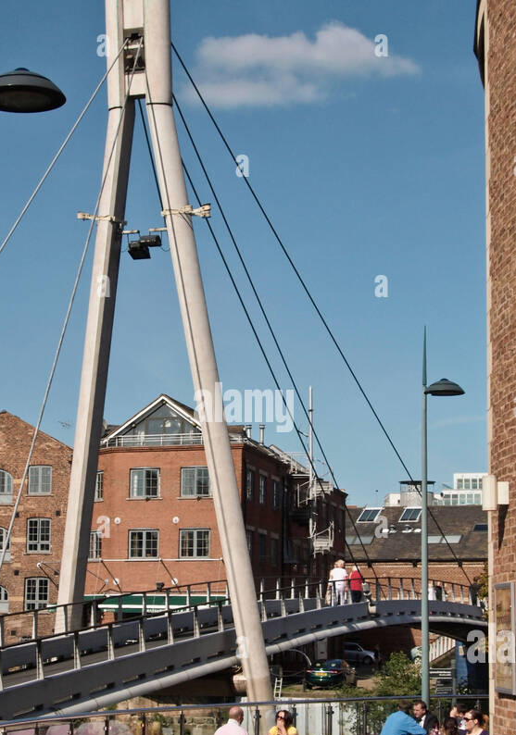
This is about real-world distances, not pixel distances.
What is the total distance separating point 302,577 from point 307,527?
325cm

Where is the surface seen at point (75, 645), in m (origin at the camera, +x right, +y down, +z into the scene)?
(-3.53, 5.38, 25.49)

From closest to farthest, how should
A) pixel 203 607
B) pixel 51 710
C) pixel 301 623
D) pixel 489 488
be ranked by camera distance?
pixel 489 488
pixel 51 710
pixel 203 607
pixel 301 623

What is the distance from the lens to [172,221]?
25.7 metres

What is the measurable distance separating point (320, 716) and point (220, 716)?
4.45 feet

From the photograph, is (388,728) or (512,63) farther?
(388,728)

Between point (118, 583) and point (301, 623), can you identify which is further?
point (118, 583)

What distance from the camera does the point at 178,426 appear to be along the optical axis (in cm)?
6485

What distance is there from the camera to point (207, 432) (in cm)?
2465

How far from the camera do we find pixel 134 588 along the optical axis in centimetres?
6152

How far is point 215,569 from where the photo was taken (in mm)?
61143

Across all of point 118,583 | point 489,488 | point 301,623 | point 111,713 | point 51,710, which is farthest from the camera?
point 118,583

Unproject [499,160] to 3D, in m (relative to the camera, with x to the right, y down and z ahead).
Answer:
(2.25, -1.92, 12.59)

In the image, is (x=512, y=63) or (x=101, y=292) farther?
(x=101, y=292)

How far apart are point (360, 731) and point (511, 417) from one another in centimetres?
758

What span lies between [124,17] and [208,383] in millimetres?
7686

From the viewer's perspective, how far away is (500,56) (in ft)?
41.7

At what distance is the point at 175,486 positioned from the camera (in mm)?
63014

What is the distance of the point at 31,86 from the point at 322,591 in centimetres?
3770

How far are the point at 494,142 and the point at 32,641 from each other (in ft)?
51.1

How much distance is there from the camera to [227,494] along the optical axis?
81.6 feet

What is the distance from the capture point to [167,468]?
2495 inches

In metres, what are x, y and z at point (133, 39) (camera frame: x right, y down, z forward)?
(-2.49, -6.56, 27.17)
